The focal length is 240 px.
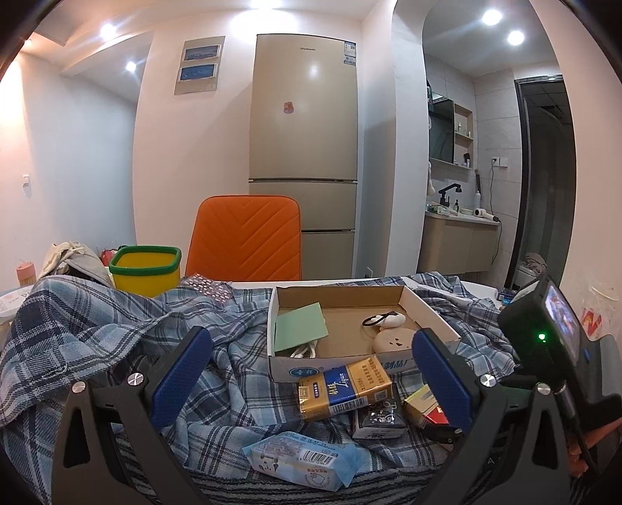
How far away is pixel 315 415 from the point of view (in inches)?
7.15

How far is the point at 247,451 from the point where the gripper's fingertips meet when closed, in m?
0.125

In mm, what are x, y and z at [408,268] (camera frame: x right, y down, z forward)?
(622, 56, 1423)

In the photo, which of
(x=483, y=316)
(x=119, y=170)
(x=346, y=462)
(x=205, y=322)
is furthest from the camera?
(x=119, y=170)

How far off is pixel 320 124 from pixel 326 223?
491 mm

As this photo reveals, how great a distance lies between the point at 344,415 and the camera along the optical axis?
196mm

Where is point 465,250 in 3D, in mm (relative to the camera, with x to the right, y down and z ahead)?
(1123, -63, 1459)

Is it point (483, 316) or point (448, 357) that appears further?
point (483, 316)

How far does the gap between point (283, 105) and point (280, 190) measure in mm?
424

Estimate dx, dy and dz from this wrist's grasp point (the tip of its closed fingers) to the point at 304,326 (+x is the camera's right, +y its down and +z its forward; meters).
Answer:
(-0.008, 0.055, 0.183)

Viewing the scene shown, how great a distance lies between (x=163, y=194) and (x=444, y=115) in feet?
7.548

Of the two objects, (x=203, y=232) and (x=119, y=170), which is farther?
(x=119, y=170)

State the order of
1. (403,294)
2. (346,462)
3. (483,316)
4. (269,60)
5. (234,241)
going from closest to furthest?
(346,462)
(483,316)
(403,294)
(234,241)
(269,60)

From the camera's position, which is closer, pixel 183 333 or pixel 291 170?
pixel 183 333

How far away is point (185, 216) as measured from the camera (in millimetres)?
1499

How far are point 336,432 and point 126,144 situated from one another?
3.858 meters

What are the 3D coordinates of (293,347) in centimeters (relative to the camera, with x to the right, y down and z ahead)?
(-2.0, 10.7, 27.7)

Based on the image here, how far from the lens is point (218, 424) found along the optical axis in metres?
0.180

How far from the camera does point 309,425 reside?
18.8cm

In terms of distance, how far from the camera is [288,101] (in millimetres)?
944

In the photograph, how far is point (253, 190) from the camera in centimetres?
104.9

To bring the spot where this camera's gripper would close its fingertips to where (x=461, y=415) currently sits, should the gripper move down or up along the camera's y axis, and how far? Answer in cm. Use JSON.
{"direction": "down", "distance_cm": 1.9}

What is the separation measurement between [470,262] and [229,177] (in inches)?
73.04

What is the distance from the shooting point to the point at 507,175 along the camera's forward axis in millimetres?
1437

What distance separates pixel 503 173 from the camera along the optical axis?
1.476 meters

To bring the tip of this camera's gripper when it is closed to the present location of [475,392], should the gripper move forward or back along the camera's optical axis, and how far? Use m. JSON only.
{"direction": "back", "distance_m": 0.074}

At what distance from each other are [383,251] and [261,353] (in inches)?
48.95
